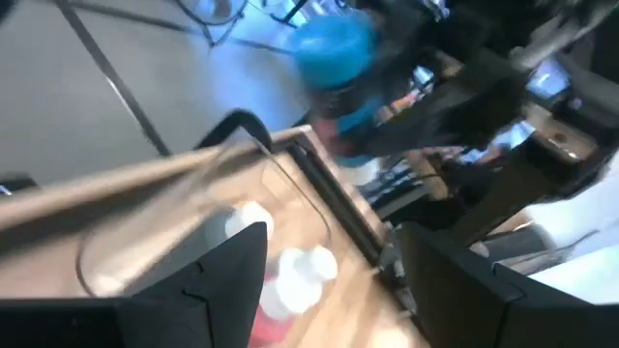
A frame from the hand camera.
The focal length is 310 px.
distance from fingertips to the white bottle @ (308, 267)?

140 mm

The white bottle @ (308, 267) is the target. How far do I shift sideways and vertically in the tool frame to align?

13 mm to the left, 91 mm down

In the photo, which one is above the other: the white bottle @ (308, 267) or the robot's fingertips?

the robot's fingertips

